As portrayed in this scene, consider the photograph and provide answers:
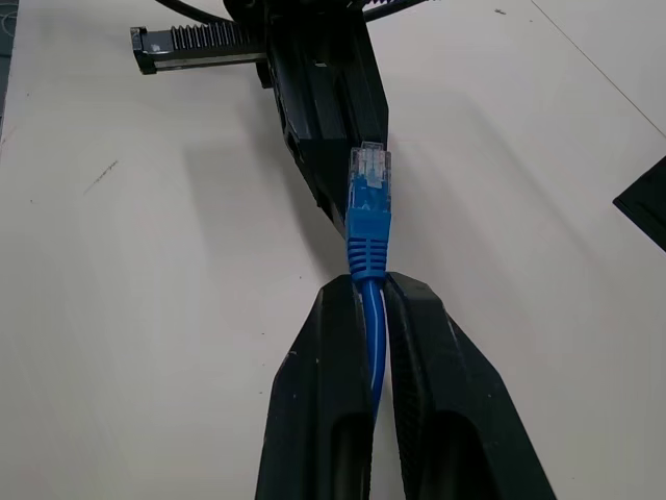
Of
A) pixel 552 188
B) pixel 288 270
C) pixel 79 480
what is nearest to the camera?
pixel 79 480

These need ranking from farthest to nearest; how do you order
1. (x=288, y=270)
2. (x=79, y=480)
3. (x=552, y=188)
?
(x=552, y=188)
(x=288, y=270)
(x=79, y=480)

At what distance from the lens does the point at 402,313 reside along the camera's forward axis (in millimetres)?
77

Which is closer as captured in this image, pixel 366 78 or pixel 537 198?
pixel 366 78

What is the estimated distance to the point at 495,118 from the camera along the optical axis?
10.10 inches

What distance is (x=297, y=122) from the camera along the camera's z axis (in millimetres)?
125

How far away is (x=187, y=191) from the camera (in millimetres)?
188

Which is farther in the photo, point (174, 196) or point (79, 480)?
point (174, 196)

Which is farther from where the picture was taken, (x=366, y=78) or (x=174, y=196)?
(x=174, y=196)

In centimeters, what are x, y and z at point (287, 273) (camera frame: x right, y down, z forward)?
(-1.7, 1.0, 17.4)

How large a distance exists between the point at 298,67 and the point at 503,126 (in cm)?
17.2

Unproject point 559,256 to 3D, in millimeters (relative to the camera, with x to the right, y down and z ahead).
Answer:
(117, 3, 207)

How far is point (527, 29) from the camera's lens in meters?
0.325

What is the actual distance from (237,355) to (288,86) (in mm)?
96

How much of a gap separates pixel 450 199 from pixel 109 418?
0.177 meters

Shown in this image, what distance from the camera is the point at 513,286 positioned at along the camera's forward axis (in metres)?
0.191

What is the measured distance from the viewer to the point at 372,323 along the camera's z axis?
0.292 feet

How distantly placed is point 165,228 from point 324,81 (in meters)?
0.094

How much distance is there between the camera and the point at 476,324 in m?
0.176

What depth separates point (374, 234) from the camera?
0.335ft

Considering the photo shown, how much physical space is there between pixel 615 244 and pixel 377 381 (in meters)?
0.201

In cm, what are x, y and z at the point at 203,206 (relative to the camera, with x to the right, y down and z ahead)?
(-5.6, -2.0, 18.5)

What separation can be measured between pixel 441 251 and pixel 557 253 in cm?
6.4
